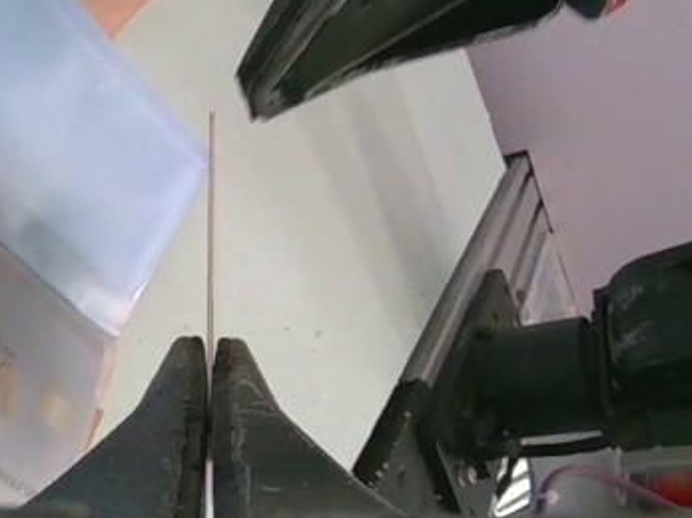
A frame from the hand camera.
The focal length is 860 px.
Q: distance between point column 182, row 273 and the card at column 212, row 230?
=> About 0.9 inches, straight-line.
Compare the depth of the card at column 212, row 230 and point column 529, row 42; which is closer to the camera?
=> I'd say the card at column 212, row 230.
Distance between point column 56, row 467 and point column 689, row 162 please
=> About 25.3 inches apart.
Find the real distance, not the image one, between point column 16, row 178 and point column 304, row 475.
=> Best guess: 6.3 inches.
